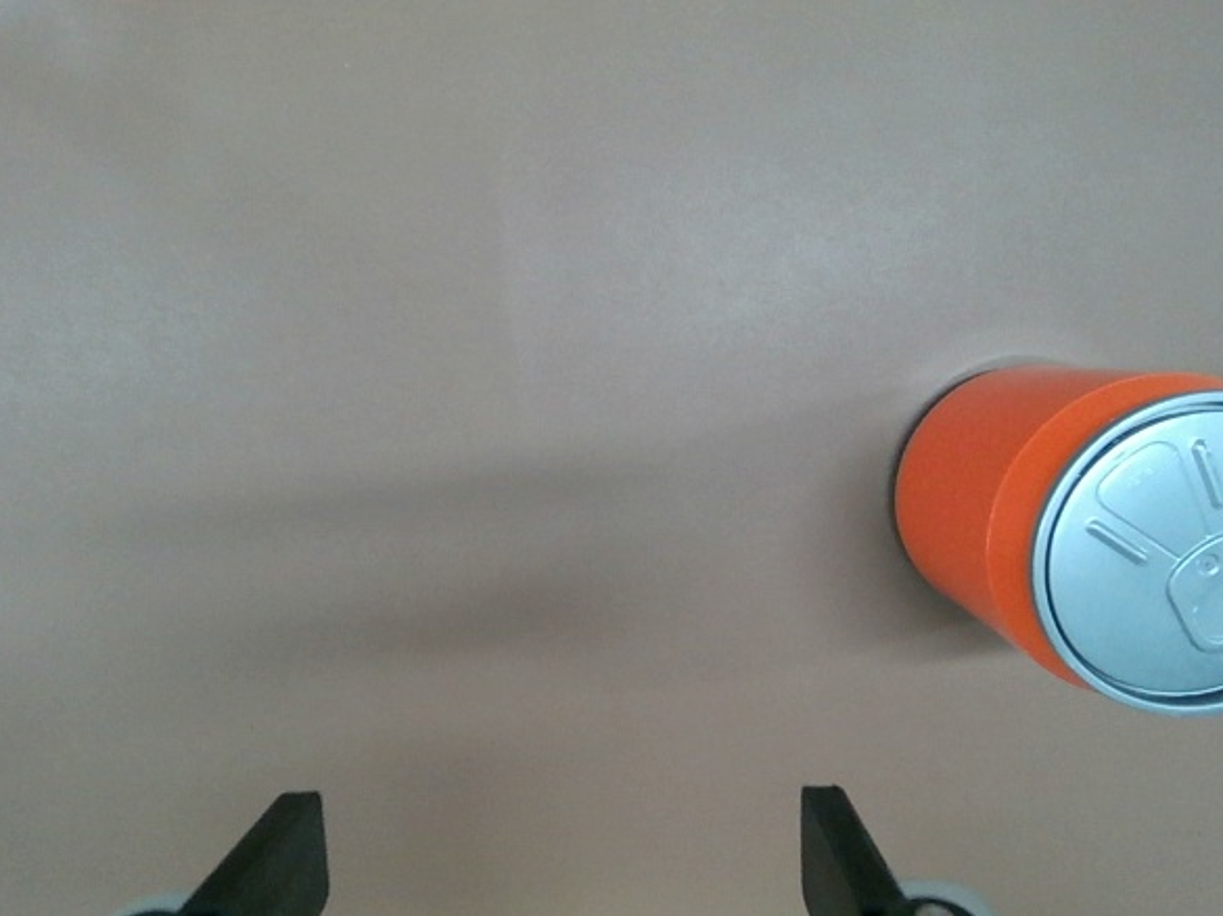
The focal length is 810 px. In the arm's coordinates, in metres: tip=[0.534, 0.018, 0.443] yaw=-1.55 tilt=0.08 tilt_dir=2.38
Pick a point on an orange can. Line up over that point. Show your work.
Orange can: pixel (1081, 534)
Spot straight below the gripper: (632, 480)
Error right in the image ≈ 0.229 m
Error up in the image ≈ 0.002 m
Image right, in the arm's axes = (cos(yaw), sin(yaw)) = (cos(-1.55), sin(-1.55)) = (0.021, -1.000)
Image up, in the arm's axes = (-sin(yaw), cos(yaw)) = (1.000, 0.021)
Move = error right × image right + error up × image up = 0.229 × (0.021, -1.000) + 0.002 × (1.000, 0.021) = (0.007, -0.229) m
New position = tip + move = (0.534, 0.018) + (0.007, -0.229) = (0.541, -0.211) m
Length of the move = √(0.007² + (-0.229)²) = 0.229 m
Lined up before moving (within 0.02 m)? 0.229 ≥ 0.02, so no
